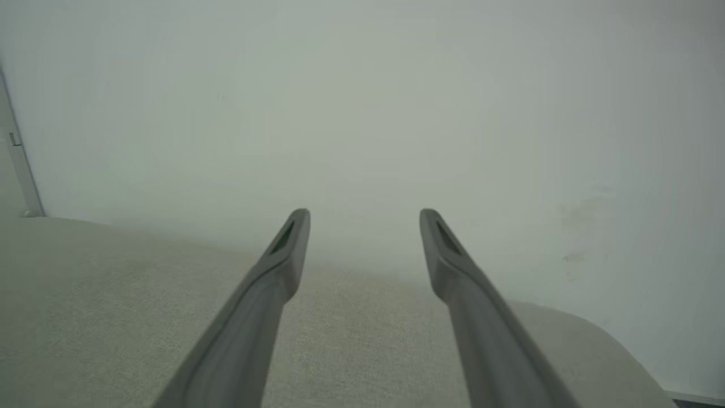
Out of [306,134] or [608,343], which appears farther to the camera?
[306,134]

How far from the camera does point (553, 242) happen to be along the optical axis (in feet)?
1.782

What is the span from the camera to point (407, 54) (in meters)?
0.489

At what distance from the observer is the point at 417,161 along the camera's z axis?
54.1cm

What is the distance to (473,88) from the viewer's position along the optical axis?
0.488 metres

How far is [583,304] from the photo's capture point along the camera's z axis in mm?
569

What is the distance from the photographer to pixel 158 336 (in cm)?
28.3

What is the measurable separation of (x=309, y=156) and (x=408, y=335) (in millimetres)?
389

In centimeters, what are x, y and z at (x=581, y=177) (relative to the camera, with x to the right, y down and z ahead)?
(40.6, -4.4, 50.0)

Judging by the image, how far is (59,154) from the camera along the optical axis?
27.95 inches

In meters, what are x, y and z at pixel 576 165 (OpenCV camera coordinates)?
(0.393, -0.066, 0.496)

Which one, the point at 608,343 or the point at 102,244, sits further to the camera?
the point at 102,244

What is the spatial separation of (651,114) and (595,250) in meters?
0.261

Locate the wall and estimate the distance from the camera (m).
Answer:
(362, 113), 0.532 m

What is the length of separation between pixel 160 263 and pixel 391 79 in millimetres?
487

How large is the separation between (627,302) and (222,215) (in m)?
0.905

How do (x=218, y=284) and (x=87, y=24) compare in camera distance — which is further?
(x=87, y=24)

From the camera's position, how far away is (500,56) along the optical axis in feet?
1.533
